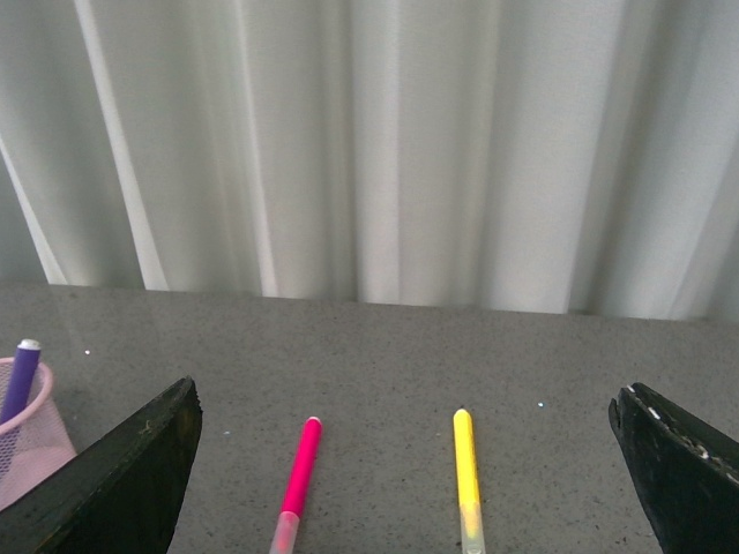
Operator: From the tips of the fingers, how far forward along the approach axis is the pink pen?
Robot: Approximately 7.3 inches.
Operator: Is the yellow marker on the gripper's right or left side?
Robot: Should be right.
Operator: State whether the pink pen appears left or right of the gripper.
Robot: Left, judging by the image.
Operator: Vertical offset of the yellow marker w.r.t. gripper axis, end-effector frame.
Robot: Looks like 11.4 inches down.
